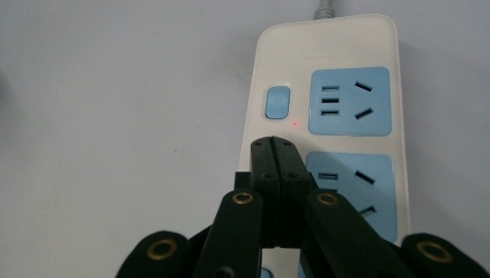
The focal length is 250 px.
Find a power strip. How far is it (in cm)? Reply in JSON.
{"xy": [325, 100], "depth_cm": 11.7}
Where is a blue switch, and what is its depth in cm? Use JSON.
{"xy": [277, 94], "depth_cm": 12.6}
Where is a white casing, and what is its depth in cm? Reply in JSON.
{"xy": [344, 43], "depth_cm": 12.5}
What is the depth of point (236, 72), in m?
0.174
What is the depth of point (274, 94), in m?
0.126
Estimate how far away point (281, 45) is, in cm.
13.6
